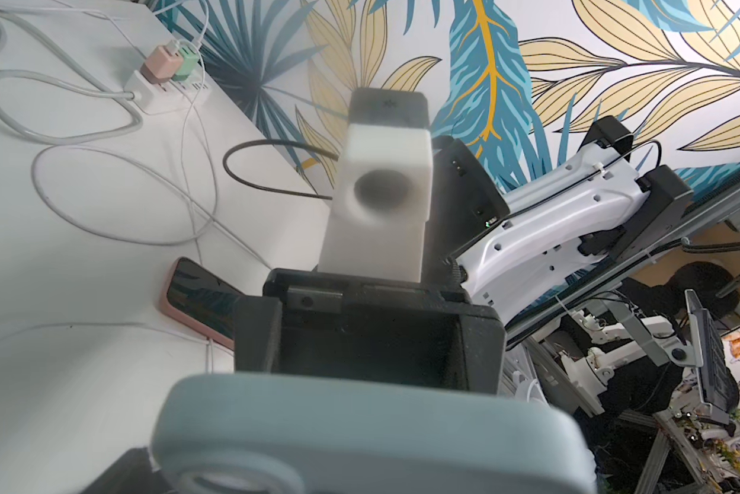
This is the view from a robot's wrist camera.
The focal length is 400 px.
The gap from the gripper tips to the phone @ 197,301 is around 35.8 centimetres.
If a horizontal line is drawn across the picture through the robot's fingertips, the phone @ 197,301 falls above it.
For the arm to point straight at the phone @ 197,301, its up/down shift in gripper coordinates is 16.0 centimetres down.
